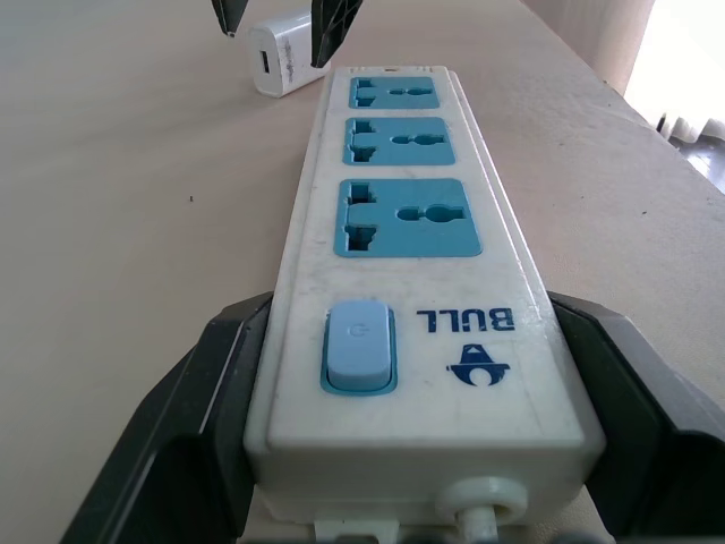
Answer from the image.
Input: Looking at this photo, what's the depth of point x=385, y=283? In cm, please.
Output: 8.8
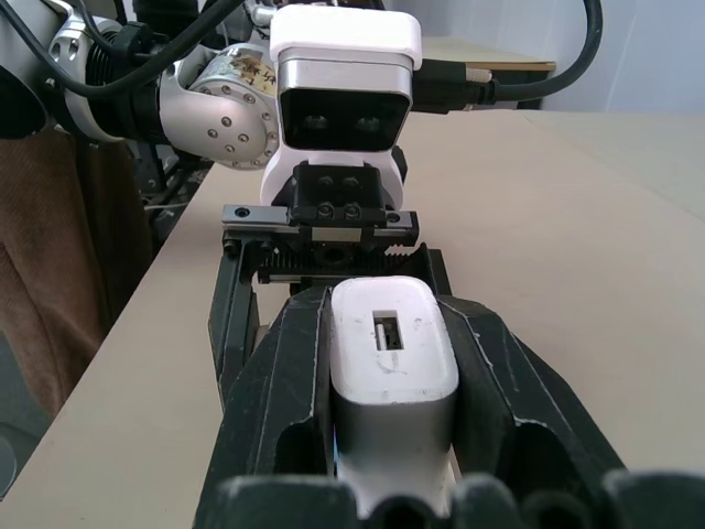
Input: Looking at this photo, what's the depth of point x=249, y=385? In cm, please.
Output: 6.3
